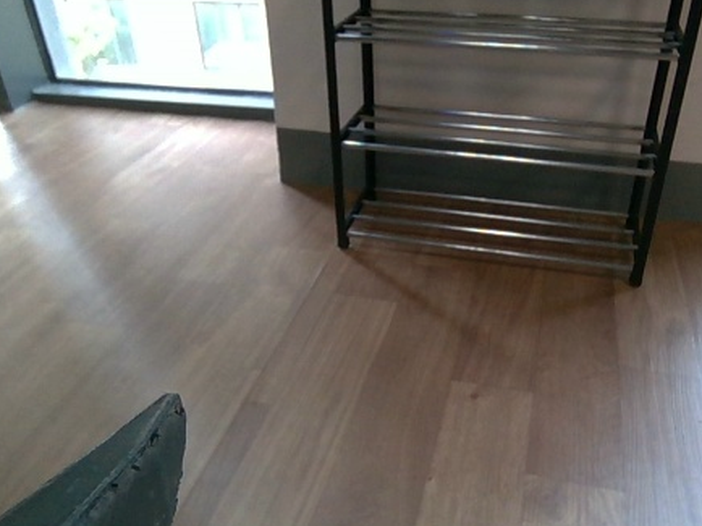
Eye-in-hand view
the spot at (584, 363)–the spot at (227, 272) distance (millimetres) = 575
lens-to-spot at (270, 29) distance (millimetres) = 1194
depth of the spot at (584, 363) (millimetres) = 841
the spot at (57, 311) distance from lens (millimetres) = 1010
the spot at (602, 311) observed depth (millimetres) = 932
the spot at (180, 374) camera depth (millimetres) = 873
depth at the spot at (123, 479) (millimetres) = 81
sensor-to-spot at (227, 272) distance (millimetres) = 1070
